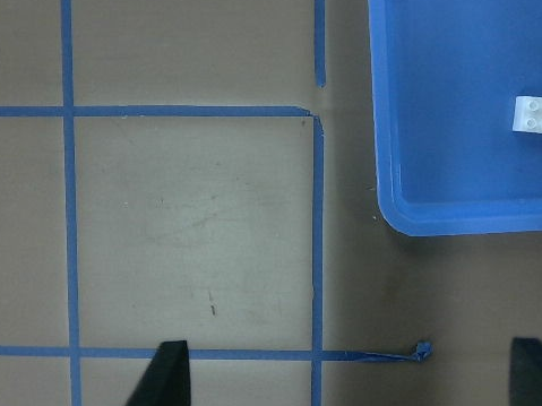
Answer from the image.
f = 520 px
the tray @ (485, 18) range from camera: 488 millimetres
Wrist camera up/down from the gripper's centerline toward the tray @ (485, 18): up
the white block @ (541, 115) in-plane fingertip correction: right by 196 millimetres; up by 61 millimetres
the tray @ (485, 18) horizontal offset from tool tip: right by 150 millimetres
camera range to the white block @ (541, 115): 475 millimetres
